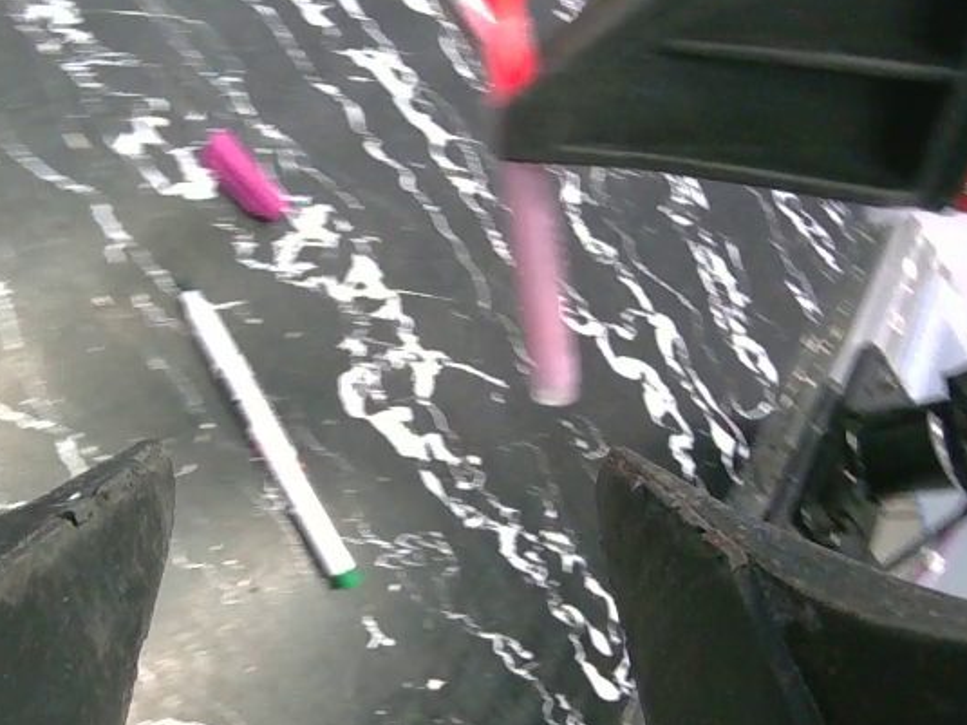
> How does the magenta cap near (244, 174) compare with the held pink pen near (537, 266) in distance from the camera? Pick farther or closer.
1: farther
2: closer
1: farther
> Is the held pink pen near (537, 266) down or up from the thin white pen near (266, 429), going by the image?
1: up
2: down
1: up
> To get to the thin white pen near (266, 429), does the magenta cap near (244, 174) need to travel up or down in the frame?
1: up
2: down
2: down
